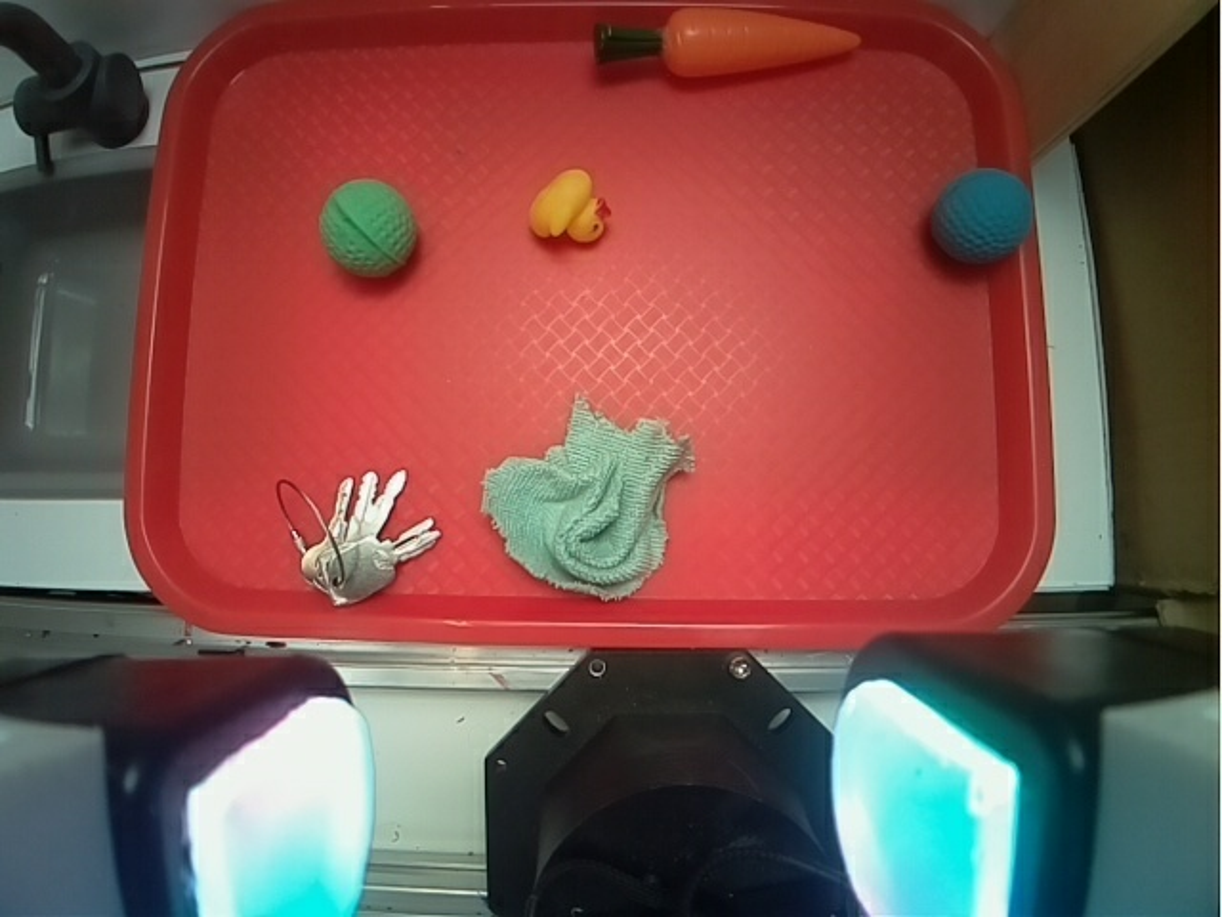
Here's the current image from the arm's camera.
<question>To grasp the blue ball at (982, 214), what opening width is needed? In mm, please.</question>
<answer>42 millimeters</answer>
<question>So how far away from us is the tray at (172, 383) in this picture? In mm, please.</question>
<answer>281 millimeters</answer>
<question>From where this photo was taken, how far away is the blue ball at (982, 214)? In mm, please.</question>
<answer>256 millimeters</answer>
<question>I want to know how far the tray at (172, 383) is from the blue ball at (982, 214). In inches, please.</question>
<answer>14.4 inches</answer>
